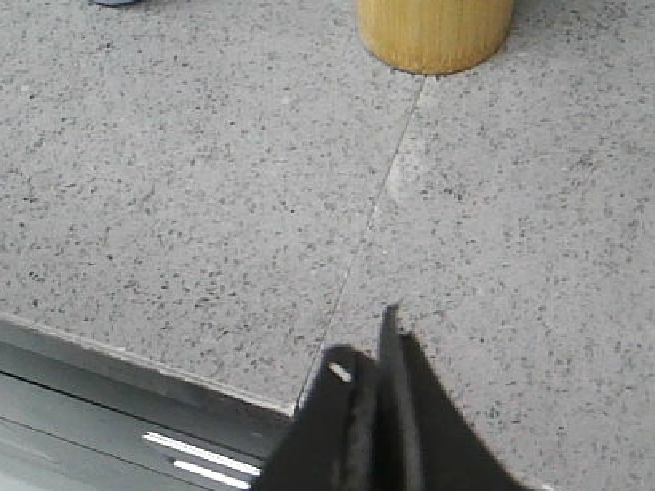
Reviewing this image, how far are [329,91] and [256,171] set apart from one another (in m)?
0.057

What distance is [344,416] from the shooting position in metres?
0.092

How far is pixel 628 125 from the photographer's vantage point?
359 mm

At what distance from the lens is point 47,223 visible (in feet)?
1.183

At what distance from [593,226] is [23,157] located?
265 mm

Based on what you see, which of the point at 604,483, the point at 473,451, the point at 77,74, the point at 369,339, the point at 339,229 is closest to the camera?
the point at 473,451

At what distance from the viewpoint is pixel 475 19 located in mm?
356

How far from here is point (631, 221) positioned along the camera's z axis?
1.098 ft

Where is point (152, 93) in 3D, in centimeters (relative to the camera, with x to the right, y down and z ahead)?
(-8.8, -7.6, 39.4)

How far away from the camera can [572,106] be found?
14.47 inches

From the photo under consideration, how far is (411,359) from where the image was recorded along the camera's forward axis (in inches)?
4.21

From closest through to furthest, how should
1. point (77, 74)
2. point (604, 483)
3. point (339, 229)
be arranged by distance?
point (604, 483), point (339, 229), point (77, 74)

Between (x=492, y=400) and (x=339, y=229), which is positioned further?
(x=339, y=229)

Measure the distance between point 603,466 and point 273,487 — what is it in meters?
0.239

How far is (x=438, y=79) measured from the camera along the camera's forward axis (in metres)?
0.383

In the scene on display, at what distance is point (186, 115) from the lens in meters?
0.385

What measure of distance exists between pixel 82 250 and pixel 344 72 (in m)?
0.151

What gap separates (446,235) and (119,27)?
0.213 meters

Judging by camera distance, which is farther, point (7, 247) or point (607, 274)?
point (7, 247)

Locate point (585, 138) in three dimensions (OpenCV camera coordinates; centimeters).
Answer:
(11.9, -4.9, 35.8)

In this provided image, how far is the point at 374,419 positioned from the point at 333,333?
0.228 meters

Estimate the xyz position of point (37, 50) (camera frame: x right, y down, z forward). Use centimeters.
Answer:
(-15.2, -10.3, 41.6)

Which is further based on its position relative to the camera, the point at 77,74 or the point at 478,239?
the point at 77,74
